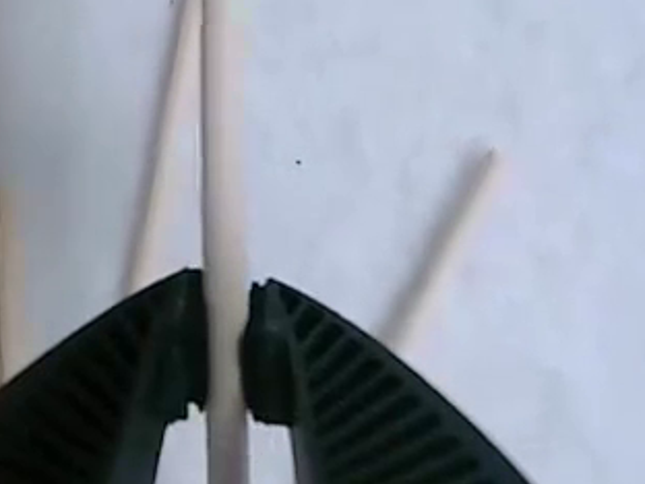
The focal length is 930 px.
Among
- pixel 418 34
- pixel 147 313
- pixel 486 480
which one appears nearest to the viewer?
pixel 486 480

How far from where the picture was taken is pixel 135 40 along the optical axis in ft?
0.611

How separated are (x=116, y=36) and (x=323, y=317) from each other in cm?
8.8

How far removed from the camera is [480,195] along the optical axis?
0.190 m

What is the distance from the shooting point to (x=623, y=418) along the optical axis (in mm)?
195

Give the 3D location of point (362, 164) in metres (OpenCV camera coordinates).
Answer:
(0.008, -0.016, 0.189)

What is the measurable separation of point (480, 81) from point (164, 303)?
0.292ft

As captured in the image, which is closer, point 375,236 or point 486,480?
point 486,480

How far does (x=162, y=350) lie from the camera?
11.8cm

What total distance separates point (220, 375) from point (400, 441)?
37mm

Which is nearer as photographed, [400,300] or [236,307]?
[236,307]

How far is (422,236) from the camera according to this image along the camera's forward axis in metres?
0.191

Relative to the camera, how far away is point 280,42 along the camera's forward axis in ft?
0.610

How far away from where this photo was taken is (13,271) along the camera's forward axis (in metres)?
0.192

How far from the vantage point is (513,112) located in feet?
0.616

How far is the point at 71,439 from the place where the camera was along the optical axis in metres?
0.100

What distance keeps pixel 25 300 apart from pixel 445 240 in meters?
0.088

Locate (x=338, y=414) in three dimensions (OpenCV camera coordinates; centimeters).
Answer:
(0.2, 2.0, 10.8)

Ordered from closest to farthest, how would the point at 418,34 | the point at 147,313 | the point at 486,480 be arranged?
the point at 486,480 < the point at 147,313 < the point at 418,34

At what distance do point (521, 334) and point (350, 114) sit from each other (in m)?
0.057

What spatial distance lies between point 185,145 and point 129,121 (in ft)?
0.041

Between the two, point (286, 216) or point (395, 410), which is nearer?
point (395, 410)

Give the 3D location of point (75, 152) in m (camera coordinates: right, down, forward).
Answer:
(-0.051, -0.018, 0.189)
